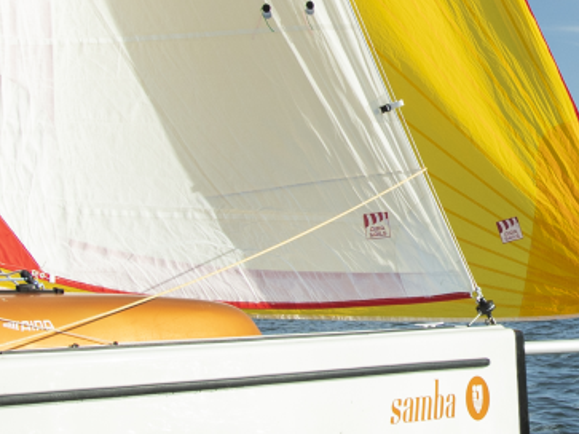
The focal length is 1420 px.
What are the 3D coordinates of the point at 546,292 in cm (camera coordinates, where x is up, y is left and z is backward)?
(-41, -140, -759)

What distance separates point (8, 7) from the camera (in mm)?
7410

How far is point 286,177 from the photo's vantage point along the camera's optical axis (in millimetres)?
7600

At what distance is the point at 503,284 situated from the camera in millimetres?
7666

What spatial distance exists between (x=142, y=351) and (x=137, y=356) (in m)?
0.03

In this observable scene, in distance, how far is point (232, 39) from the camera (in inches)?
295

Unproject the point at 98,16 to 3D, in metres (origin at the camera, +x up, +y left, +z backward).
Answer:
(1.05, 0.96, -7.54)

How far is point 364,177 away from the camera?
754 centimetres

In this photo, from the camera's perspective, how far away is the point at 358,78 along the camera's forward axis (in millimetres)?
7450

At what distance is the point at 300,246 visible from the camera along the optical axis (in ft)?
25.1

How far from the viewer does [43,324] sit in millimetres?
5401

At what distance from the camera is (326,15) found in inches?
293

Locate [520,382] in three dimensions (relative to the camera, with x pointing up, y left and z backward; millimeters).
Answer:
(-696, -987, -5967)
